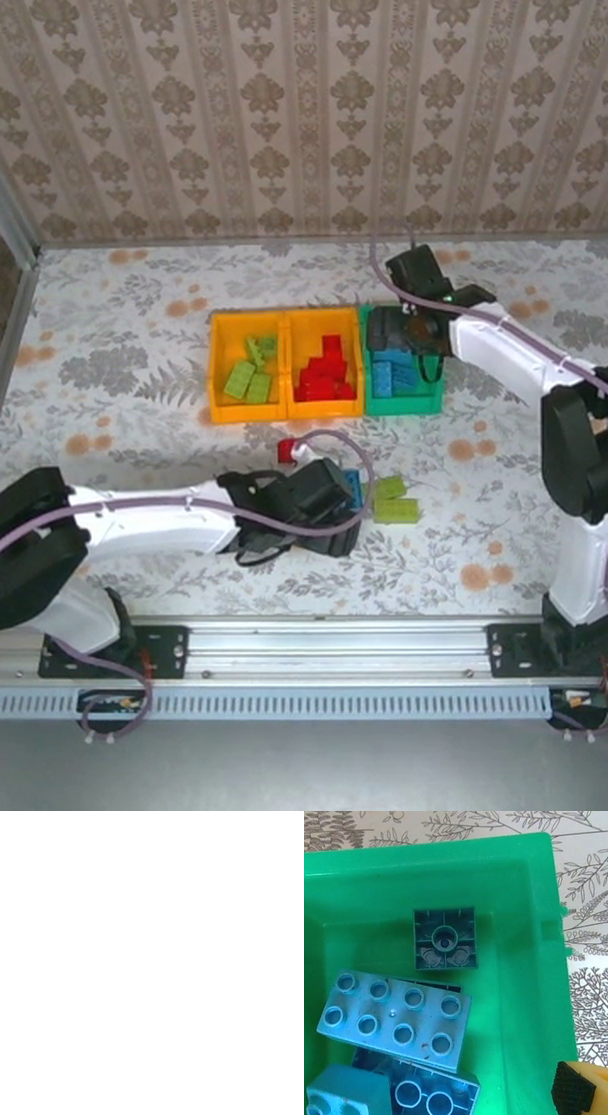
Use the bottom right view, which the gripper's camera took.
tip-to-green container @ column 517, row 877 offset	Right by 40 mm / up by 45 mm / forward by 56 mm.
